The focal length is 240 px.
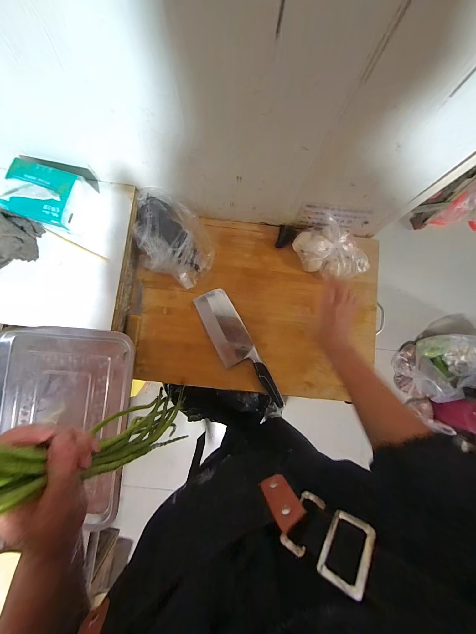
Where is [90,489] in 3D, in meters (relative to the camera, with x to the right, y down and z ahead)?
(-0.262, 0.308, 0.431)

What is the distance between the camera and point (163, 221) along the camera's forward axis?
497mm

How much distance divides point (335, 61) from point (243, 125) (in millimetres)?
121

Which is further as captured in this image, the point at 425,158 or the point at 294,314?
the point at 294,314

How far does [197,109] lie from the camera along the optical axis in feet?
1.019

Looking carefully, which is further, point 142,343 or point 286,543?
point 142,343

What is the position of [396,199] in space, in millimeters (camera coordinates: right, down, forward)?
(291, -215, 444)

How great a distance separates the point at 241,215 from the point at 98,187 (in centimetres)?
29.3

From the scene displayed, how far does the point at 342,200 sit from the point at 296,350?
0.314 m

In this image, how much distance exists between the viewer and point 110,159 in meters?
0.416

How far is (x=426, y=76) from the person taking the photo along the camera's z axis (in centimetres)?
24.9

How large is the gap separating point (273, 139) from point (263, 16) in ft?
0.397

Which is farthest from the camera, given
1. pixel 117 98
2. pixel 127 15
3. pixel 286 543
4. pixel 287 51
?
pixel 117 98

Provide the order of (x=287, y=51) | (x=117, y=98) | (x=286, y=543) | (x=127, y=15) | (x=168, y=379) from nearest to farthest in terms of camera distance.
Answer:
(x=286, y=543) → (x=127, y=15) → (x=287, y=51) → (x=117, y=98) → (x=168, y=379)

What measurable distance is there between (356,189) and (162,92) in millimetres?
331

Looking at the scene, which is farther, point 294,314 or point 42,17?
point 294,314

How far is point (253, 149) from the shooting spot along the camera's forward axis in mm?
368

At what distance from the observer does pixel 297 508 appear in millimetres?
204

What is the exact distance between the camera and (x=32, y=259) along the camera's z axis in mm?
459

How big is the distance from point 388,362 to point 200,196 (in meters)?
1.285

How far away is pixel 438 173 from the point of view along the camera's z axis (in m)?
0.374

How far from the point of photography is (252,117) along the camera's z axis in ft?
1.055

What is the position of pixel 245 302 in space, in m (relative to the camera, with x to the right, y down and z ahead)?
(0.017, -0.034, 0.548)
